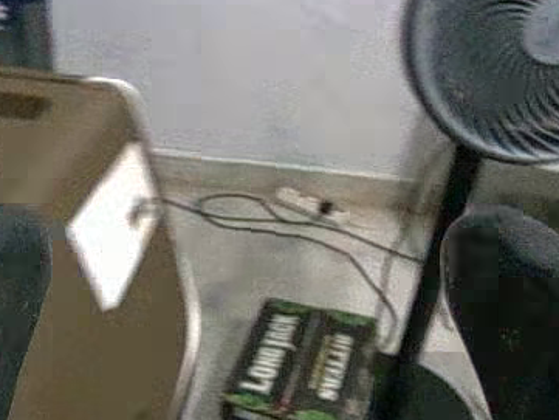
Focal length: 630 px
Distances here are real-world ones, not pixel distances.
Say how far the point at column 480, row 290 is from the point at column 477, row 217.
~11 mm
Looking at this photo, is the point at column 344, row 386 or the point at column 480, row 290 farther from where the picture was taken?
the point at column 344, row 386
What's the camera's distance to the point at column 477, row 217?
~98 mm
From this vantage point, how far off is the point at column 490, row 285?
~92 mm
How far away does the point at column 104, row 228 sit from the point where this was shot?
~303 mm
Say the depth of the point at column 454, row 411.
~1040 mm
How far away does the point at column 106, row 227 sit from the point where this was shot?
~304 mm
